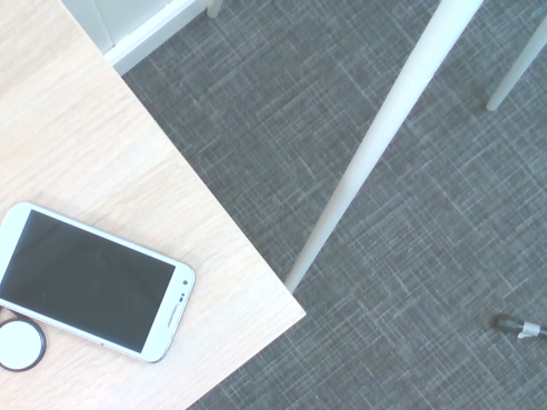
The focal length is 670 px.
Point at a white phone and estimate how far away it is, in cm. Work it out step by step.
Location: (86, 279)
Opposite edges: (67, 331), (106, 232)
Apparent size = √((106 − 67)² + (331 − 232)²) = 106 px
Actual size ≈ 6.6 cm
Depth = focal length × actual size ÷ apparent size = 670 × 6.6 ÷ 106 = 41.7 cm
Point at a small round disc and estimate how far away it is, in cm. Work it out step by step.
Location: (16, 346)
Opposite edges: (4, 368), (26, 317)
Apparent size = √((26 − 4)² + (368 − 317)²) = 56 px
Actual size ≈ 3.5 cm
Depth = focal length × actual size ÷ apparent size = 670 × 3.5 ÷ 56 = 41.9 cm
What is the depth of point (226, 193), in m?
1.235
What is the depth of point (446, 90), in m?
1.229
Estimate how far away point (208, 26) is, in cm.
124.2
